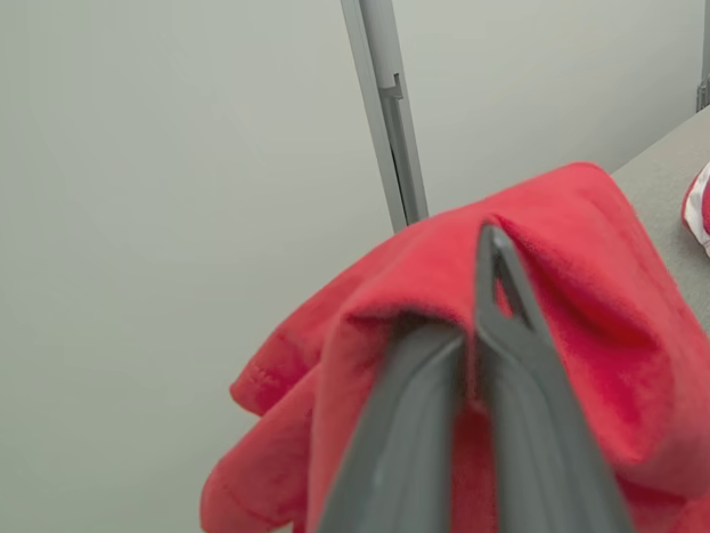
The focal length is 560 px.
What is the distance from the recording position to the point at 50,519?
1.976 feet

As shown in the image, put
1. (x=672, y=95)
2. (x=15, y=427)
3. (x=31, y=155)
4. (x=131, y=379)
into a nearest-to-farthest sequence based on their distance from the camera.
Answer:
(x=31, y=155)
(x=15, y=427)
(x=131, y=379)
(x=672, y=95)

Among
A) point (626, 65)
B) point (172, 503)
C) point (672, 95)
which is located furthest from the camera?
point (672, 95)

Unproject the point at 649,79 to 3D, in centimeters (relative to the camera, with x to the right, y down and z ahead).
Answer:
(65.8, -42.3, 113.7)

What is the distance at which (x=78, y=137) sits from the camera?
0.52 m

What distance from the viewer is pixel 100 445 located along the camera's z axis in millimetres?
611

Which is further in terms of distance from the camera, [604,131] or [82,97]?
[604,131]

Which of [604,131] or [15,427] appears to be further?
[604,131]

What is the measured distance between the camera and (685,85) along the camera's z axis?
1.26 m

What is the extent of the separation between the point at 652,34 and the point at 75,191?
1.13 m

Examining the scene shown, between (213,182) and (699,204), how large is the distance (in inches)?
18.47

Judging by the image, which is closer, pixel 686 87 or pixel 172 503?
pixel 172 503

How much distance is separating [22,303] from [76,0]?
0.26 m

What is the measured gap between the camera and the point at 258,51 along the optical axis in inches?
23.33

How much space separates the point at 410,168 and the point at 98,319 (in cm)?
40.3

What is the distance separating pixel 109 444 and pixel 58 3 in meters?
0.40

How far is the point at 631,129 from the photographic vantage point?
1.14 metres

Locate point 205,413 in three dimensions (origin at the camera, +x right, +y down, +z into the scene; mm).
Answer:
(-156, 157, 675)

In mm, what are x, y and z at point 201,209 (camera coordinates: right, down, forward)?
(-151, -59, 605)

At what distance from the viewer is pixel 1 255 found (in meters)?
0.52

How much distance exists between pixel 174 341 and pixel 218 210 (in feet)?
0.46

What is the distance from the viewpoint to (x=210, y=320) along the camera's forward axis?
0.65 meters

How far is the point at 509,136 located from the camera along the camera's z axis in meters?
0.88
